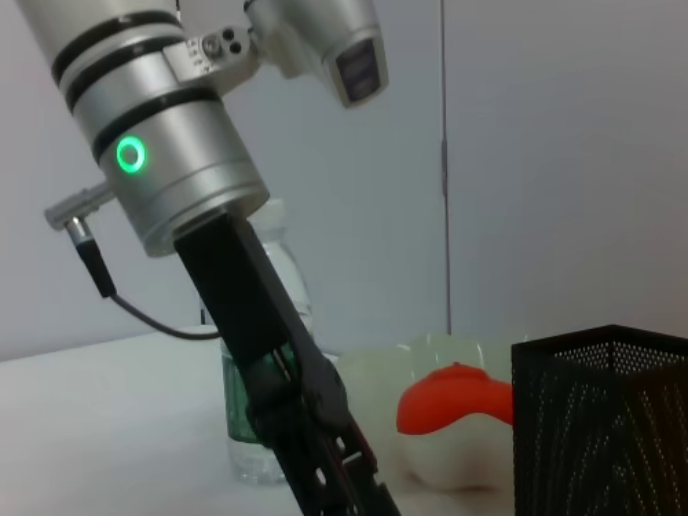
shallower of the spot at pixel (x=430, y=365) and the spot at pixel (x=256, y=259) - the spot at pixel (x=256, y=259)
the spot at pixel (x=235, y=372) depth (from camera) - 516 mm
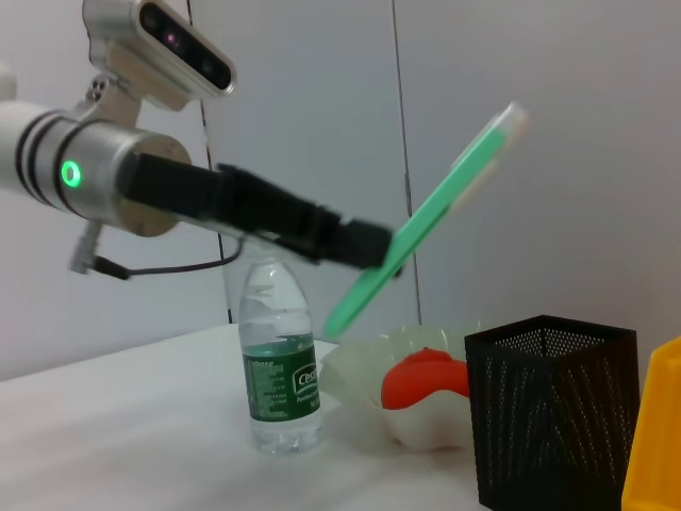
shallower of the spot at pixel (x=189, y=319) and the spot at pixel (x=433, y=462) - the spot at pixel (x=433, y=462)
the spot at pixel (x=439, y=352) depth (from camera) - 555 mm
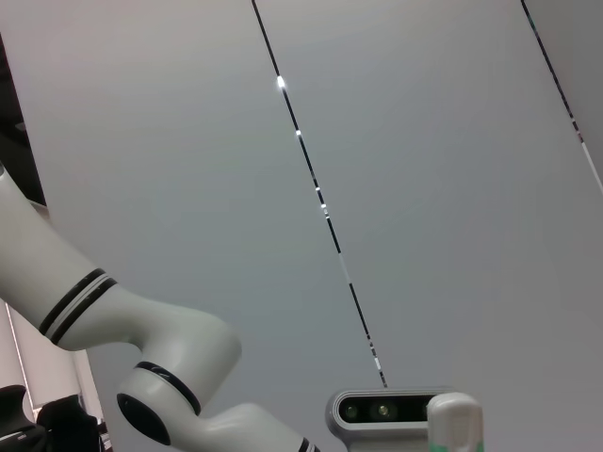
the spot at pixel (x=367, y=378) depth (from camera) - 832 mm
